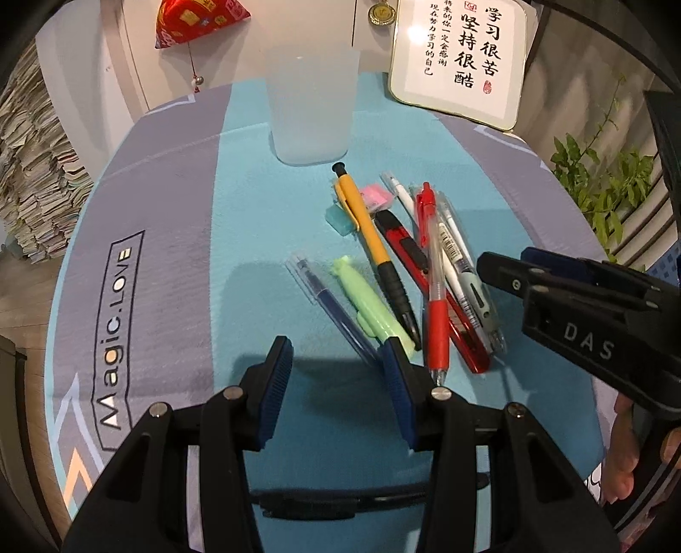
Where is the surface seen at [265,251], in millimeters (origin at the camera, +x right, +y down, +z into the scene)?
(-48, -16, 159)

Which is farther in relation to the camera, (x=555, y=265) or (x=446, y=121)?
(x=446, y=121)

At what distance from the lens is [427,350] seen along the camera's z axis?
134mm

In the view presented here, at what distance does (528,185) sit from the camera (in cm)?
22.2

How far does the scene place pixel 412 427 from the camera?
0.07 m

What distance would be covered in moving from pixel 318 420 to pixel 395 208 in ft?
0.49

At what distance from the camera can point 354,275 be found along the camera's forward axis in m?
0.14

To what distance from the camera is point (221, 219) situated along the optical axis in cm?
17.0

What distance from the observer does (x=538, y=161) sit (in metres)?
0.25

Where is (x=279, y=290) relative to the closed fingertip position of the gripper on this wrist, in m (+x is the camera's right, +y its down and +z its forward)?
(-0.036, -0.028, 0.016)

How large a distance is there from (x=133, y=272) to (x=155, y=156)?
0.504ft

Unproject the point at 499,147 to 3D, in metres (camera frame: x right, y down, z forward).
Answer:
(0.195, -0.162, 0.252)

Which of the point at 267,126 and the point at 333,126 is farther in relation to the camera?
the point at 267,126

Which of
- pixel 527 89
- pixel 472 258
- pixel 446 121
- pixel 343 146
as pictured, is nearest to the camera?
pixel 472 258

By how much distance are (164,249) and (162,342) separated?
70 mm

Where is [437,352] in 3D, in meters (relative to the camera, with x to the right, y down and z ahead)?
(0.048, 0.038, 0.122)

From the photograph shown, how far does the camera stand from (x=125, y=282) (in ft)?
0.46

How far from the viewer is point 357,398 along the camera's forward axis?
0.396 ft

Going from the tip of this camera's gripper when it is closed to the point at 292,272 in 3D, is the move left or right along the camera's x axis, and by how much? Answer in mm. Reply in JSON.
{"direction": "left", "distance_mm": 29}

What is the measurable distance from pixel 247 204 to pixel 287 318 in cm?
9.4

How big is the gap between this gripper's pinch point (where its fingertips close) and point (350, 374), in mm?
16

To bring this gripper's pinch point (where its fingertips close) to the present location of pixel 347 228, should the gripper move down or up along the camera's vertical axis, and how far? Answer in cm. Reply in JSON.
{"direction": "up", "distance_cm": 6.6}

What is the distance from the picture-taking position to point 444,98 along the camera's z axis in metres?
0.26

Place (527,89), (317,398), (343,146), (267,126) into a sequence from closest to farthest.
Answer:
(317,398) < (343,146) < (267,126) < (527,89)

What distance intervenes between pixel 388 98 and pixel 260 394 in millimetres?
357

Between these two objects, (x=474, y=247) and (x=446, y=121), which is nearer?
(x=474, y=247)

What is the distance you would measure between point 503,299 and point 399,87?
0.925ft
